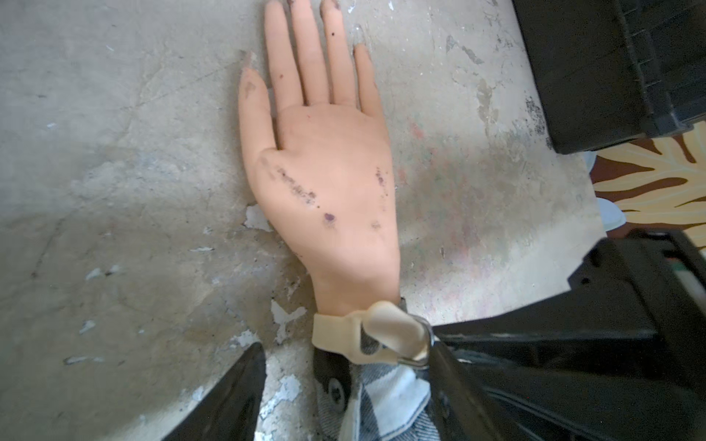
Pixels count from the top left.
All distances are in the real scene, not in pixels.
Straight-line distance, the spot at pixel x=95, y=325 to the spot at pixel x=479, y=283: 270 mm.
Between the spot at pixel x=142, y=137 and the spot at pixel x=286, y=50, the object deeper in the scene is the spot at pixel x=286, y=50.
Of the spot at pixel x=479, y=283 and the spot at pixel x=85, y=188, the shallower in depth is the spot at pixel x=85, y=188.
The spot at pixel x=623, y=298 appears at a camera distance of 88 mm.
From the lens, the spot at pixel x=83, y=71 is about 117 mm away.
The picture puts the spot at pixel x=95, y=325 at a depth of 105 mm.
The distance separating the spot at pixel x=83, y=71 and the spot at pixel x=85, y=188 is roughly 53 mm.
